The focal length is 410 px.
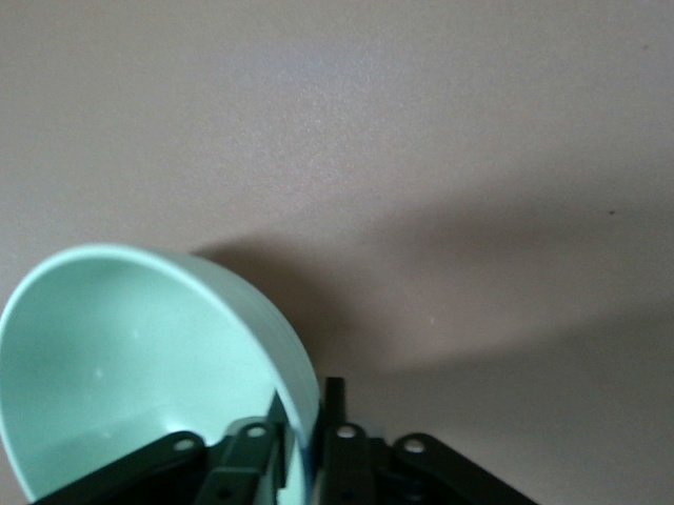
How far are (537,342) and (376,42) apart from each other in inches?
5.22

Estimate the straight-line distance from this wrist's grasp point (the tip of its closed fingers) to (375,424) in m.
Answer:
0.028

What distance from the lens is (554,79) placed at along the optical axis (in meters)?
0.143

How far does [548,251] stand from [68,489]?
164 mm

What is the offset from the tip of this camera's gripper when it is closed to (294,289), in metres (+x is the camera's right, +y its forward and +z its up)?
(-0.009, 0.017, 0.044)

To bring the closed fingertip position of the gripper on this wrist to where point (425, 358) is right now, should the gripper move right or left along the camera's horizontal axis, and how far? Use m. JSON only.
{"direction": "right", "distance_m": 0.047}

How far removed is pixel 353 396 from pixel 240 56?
154mm

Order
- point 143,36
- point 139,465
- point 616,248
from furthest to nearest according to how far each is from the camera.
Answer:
point 143,36 > point 616,248 > point 139,465

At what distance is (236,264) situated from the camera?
185mm

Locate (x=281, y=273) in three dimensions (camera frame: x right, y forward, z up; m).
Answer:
(-0.026, 0.181, -0.008)

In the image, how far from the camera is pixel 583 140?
145 millimetres

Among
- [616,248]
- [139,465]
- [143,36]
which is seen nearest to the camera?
[139,465]

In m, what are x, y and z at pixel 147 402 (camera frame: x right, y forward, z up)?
(-0.094, 0.199, -0.073)

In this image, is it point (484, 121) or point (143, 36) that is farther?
point (143, 36)

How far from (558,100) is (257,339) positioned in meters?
0.133

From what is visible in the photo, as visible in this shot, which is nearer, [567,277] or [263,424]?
[263,424]

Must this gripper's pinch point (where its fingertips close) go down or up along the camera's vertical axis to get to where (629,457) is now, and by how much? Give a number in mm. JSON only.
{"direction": "down", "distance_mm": 20}

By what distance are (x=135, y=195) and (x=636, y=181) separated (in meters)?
0.208

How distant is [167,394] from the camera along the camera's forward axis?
7.94 inches

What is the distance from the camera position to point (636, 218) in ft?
0.475

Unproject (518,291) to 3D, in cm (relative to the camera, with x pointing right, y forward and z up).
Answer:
(7.0, 15.9, -1.5)

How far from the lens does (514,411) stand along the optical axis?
0.547 feet

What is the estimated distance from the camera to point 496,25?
14.5 centimetres

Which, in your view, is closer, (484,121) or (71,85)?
(484,121)

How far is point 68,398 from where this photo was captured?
178mm

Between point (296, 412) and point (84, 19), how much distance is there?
19.5 cm

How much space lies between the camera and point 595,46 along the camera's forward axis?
13.9 centimetres
